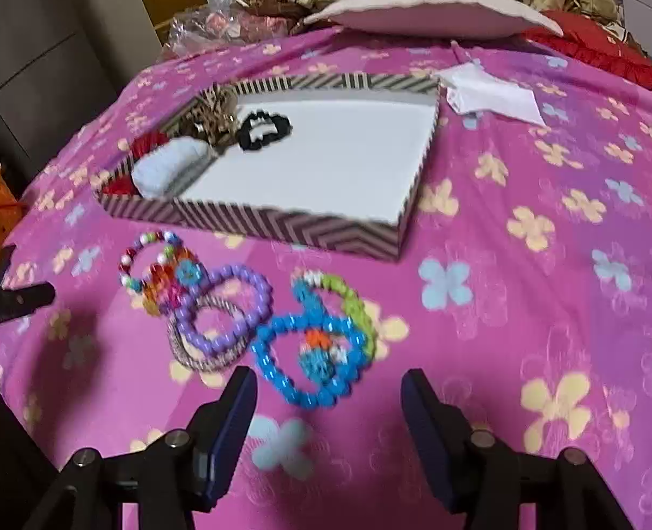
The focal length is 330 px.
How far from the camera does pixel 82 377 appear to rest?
0.667ft

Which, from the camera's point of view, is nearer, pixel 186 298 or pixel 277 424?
pixel 277 424

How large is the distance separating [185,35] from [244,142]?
763 millimetres

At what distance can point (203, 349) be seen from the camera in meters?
0.191

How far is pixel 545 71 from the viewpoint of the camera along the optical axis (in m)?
0.360

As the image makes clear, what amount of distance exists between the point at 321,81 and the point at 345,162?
0.145 meters

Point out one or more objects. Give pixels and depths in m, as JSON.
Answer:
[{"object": "bed cover", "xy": [581, 310], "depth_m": 0.160}, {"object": "striped tray", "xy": [286, 229], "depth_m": 0.222}]

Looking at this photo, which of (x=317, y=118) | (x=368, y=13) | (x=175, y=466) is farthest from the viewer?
(x=368, y=13)

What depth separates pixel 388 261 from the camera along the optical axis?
0.699 ft

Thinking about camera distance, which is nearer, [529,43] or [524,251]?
[524,251]

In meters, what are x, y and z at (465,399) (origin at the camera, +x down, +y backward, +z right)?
(0.070, -0.152, 0.074)

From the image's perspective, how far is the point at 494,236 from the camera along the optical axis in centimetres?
20.6

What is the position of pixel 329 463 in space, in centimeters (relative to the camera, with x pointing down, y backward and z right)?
(10.1, -14.6, 0.2)

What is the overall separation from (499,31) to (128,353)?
0.692 metres

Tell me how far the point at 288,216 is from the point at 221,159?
17.7 centimetres

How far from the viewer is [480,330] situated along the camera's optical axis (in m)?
0.173

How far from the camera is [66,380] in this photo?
0.204 m

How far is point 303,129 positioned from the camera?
0.337m
